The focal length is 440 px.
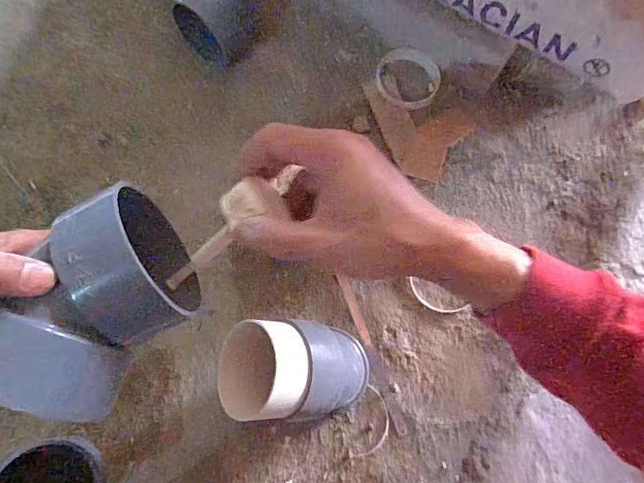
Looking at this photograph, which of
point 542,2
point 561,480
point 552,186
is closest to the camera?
point 561,480

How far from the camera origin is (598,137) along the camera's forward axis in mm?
655

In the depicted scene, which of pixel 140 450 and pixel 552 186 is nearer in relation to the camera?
pixel 140 450

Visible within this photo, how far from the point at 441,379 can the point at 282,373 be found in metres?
0.24

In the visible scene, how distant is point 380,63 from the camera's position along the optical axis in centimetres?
66.0

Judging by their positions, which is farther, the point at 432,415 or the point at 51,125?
the point at 51,125

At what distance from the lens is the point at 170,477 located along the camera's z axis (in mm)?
488

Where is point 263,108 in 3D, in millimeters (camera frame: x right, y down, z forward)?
(-87, -192, 646)

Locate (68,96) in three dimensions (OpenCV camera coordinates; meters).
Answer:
(-0.382, -0.216, 0.658)

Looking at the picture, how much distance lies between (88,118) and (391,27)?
1.496ft

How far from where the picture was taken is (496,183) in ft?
2.04

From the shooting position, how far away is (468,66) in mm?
624

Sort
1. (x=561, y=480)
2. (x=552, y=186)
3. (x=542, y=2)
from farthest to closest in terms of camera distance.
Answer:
1. (x=552, y=186)
2. (x=542, y=2)
3. (x=561, y=480)

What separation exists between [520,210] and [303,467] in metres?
0.43

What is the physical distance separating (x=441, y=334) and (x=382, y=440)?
0.472 ft

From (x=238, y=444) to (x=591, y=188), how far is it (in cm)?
56.7

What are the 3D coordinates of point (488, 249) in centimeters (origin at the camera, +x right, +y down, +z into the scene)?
(8.6, 0.5, 23.4)

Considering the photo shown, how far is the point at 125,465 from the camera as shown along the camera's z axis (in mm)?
491

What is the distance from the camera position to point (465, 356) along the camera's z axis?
531 millimetres

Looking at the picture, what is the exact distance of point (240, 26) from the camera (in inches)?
25.27

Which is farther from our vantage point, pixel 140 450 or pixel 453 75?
pixel 453 75

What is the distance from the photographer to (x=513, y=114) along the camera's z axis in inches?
25.59

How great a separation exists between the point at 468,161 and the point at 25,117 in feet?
2.11
